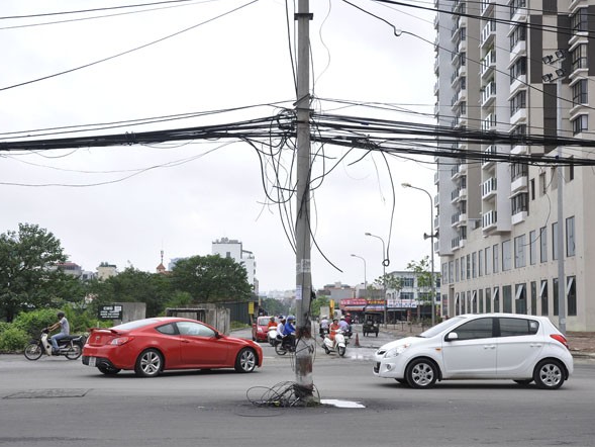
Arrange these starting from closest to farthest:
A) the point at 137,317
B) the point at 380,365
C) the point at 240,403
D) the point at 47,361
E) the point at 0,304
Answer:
the point at 240,403, the point at 380,365, the point at 47,361, the point at 137,317, the point at 0,304

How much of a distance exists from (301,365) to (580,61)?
1928 inches

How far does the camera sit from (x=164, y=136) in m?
16.8

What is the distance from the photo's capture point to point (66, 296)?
7629 cm

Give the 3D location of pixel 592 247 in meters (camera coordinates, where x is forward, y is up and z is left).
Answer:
(50.45, -1.51, -18.78)

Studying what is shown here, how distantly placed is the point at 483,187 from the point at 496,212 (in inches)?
205

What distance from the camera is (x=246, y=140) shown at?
663 inches

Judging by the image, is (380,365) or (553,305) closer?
(380,365)

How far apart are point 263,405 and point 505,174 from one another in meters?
57.3

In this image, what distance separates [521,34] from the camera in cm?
6077

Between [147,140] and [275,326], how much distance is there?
2435cm

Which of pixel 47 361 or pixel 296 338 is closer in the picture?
pixel 296 338

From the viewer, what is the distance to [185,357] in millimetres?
19246

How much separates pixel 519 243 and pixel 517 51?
608 inches

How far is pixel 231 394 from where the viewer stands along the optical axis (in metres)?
15.2

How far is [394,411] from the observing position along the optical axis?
12.9 m

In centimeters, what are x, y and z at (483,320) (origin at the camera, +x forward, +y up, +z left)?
(1656, -201, -387)

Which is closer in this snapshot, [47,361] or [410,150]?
[410,150]

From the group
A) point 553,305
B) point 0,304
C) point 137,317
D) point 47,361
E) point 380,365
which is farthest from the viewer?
point 0,304

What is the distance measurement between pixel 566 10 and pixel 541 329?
159 ft

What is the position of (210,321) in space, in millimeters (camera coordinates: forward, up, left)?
(43203, -5267, 4691)

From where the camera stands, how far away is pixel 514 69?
6385 cm

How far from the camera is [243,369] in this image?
67.5ft
